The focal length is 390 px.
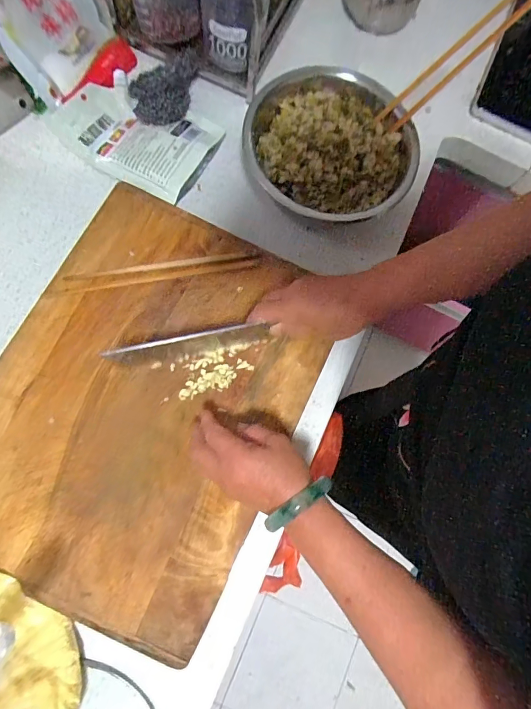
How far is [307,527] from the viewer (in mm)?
322

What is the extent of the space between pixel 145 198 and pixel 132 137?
0.340 ft

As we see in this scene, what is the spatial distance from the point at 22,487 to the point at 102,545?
0.348ft

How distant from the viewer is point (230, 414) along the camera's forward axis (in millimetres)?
449

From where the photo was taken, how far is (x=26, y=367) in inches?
17.44

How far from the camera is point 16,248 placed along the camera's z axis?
1.636 ft

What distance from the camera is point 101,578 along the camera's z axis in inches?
15.77

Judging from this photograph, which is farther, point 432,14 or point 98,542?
point 432,14

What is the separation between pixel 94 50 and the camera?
0.52 m

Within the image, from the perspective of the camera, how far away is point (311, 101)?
1.701ft

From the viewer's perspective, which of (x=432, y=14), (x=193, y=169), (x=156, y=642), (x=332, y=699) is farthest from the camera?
(x=332, y=699)

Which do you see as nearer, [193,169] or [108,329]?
[108,329]

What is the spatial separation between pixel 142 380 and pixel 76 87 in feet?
1.34

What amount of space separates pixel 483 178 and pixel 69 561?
2.655ft

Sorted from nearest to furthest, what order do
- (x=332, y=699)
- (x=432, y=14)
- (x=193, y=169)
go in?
1. (x=193, y=169)
2. (x=432, y=14)
3. (x=332, y=699)

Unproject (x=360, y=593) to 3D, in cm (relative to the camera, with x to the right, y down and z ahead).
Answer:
(7.0, 17.6, 28.7)

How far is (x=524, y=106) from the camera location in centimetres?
72.7

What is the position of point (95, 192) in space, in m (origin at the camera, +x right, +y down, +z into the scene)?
(-0.229, -0.218, 0.523)

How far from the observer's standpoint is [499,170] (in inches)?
25.23

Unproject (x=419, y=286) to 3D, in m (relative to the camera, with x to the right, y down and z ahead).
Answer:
(0.139, -0.061, 0.350)

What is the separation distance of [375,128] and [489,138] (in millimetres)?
255

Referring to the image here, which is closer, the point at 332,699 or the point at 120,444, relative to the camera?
the point at 120,444

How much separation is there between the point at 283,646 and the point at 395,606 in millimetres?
1147
